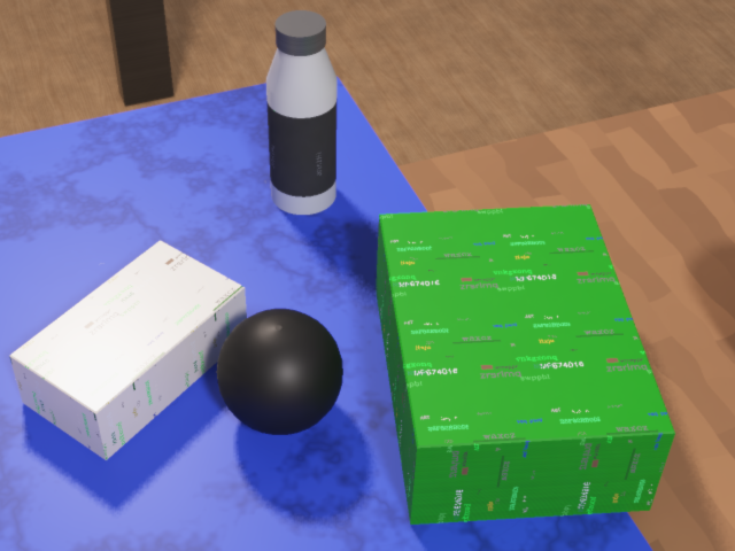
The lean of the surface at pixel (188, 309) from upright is 90°.
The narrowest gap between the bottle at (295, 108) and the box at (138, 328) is 10.0 cm.
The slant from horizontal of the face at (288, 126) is 90°.
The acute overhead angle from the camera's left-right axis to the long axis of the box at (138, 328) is 54°.
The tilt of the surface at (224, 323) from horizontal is 90°.
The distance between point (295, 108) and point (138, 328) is 17.0 cm.
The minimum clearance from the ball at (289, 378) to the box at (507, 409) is 2.8 cm.
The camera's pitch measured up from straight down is 47°.
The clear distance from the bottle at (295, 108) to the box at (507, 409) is 8.3 cm.
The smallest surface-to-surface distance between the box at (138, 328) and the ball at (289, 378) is 1.9 cm.
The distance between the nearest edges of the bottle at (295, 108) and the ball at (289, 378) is 13.3 cm.
